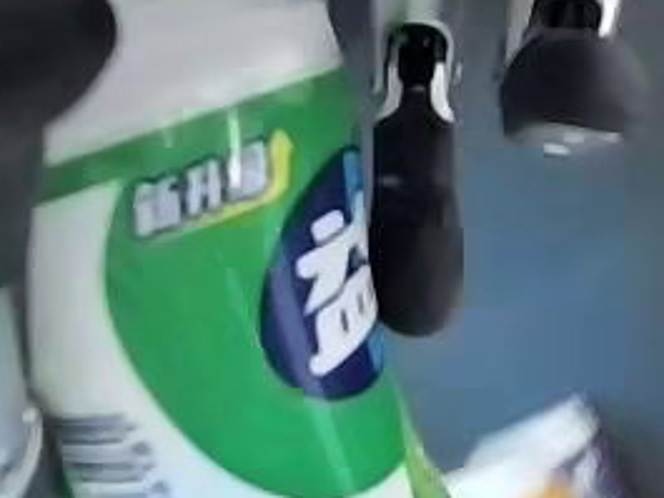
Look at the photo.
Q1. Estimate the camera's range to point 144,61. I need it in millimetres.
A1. 81 mm or so.

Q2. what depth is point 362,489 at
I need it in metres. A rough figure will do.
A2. It's 0.10 m away.

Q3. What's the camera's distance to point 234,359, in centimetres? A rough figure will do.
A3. Around 9 cm.

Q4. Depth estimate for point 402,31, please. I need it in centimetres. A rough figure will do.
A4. Point 402,31 sits about 14 cm away.

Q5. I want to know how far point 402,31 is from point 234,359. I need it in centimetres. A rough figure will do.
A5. It comes to 8 cm.

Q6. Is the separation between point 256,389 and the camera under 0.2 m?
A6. Yep.

